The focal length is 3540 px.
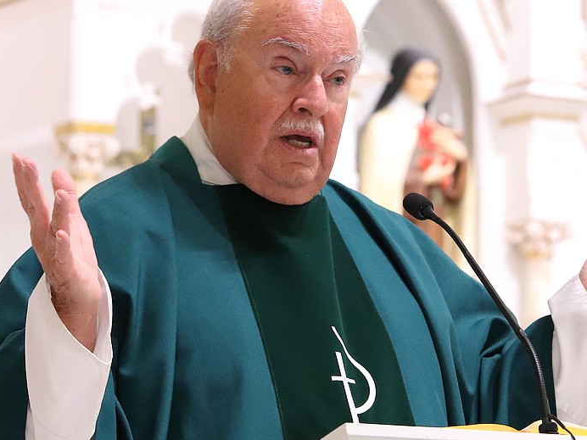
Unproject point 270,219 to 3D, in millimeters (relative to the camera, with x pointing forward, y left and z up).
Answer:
(7578, 50, 2)

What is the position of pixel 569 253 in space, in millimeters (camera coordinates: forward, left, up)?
(19922, -1554, -186)

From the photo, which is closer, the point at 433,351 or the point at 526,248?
the point at 433,351

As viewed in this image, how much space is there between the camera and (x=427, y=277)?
26.2 feet

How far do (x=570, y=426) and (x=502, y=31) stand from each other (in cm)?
1401

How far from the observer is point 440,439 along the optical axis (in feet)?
16.4

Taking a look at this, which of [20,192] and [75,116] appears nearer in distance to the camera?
[20,192]

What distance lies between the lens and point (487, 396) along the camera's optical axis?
7.66 meters

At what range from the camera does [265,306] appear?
7246mm

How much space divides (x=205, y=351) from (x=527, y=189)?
12707 millimetres

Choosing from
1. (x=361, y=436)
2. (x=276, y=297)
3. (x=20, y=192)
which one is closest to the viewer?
(x=361, y=436)

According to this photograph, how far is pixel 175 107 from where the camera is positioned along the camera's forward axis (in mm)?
16359

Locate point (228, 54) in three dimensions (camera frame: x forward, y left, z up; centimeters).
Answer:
(737, 14, 34)

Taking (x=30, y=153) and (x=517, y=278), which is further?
(x=517, y=278)

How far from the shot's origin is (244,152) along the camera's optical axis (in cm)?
736

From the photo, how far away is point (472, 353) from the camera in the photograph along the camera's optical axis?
7.81m

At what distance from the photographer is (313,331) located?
7391mm

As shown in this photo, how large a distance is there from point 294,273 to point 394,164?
441 inches

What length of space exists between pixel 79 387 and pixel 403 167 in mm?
13033

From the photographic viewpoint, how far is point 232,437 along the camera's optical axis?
6618 millimetres

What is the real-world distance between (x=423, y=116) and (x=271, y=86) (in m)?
12.1

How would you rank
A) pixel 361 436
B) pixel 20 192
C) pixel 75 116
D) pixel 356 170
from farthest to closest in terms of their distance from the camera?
pixel 356 170
pixel 75 116
pixel 20 192
pixel 361 436

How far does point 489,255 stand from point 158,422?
13154 millimetres
